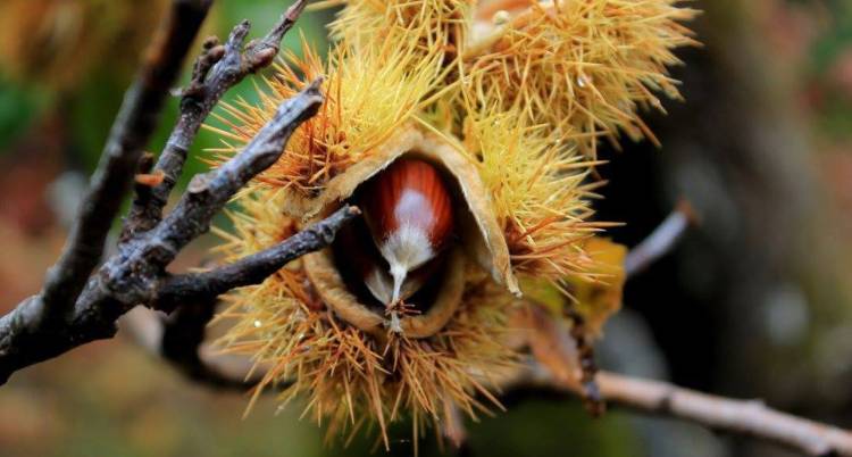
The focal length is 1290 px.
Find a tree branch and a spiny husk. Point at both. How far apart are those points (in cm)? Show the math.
Tree branch: at (251, 263), depth: about 24.0 cm
Spiny husk: at (357, 352), depth: about 28.0 cm
Offset in the image plane: about 2.7 cm
Depth offset = 28.0 - 24.0 = 4.0 cm
Distance = sqrt(offset in the image plane^2 + depth offset^2) = sqrt(2.7^2 + 4.0^2) = 4.8 cm
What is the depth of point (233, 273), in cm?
24.0
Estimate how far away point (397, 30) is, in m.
0.289
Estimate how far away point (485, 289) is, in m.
0.296
